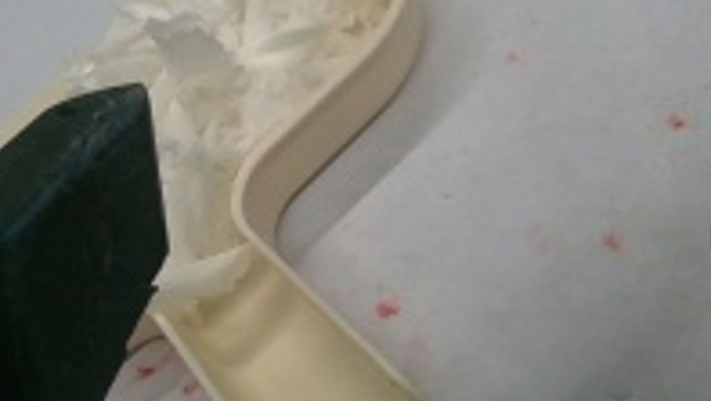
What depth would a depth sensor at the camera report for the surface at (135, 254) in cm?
10.1 centimeters.
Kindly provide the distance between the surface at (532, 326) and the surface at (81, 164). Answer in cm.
9.0 centimeters.
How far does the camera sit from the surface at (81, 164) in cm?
8.6 centimeters.
